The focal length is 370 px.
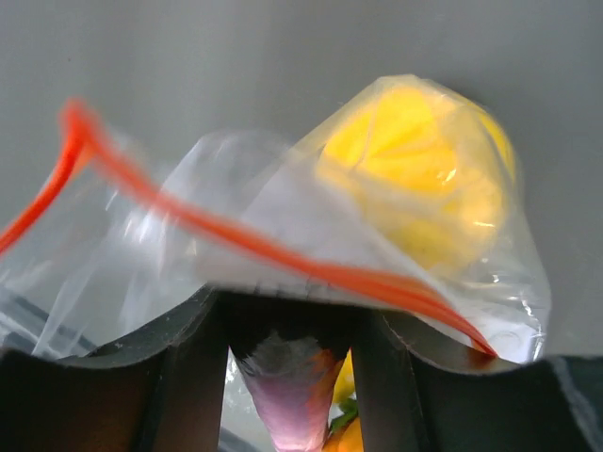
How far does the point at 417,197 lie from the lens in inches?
7.27

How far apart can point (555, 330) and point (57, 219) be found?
14.91 inches

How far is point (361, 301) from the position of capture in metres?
0.111

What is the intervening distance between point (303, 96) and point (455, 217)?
105 mm

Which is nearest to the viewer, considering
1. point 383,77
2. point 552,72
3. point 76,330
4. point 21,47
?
point 552,72

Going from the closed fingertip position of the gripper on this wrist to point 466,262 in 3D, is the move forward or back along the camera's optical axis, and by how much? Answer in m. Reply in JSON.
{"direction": "forward", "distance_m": 0.036}

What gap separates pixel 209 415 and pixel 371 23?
187mm

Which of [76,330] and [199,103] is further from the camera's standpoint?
[76,330]

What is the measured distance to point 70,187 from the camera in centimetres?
30.9

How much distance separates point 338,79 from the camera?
0.198 metres

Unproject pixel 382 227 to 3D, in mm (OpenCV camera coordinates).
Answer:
(43, -1, 197)

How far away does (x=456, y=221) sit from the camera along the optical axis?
0.597 feet

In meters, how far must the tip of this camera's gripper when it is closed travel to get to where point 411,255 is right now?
0.075

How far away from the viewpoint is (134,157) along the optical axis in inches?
10.67

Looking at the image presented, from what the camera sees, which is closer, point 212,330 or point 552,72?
point 212,330

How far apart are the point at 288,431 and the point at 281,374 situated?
0.195 ft

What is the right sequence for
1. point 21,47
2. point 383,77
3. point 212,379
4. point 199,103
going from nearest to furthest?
point 212,379
point 383,77
point 199,103
point 21,47

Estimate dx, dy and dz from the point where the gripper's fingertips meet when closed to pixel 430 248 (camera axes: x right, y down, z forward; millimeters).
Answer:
(70, -10, 41)

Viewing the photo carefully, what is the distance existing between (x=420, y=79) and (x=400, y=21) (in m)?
0.030

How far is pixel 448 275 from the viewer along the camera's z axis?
0.616 ft

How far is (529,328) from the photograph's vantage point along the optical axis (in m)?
0.186

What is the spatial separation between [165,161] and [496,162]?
8.17 inches

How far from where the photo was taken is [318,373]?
0.393 ft

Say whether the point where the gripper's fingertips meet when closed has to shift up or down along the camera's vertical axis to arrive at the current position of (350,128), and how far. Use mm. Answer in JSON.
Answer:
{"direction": "up", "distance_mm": 75}

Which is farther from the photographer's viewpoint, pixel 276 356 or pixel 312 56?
pixel 312 56

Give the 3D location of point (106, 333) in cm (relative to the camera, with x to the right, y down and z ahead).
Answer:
(-17.9, 9.6, 33.7)

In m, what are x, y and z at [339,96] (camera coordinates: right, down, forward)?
(0.021, -0.072, 0.200)
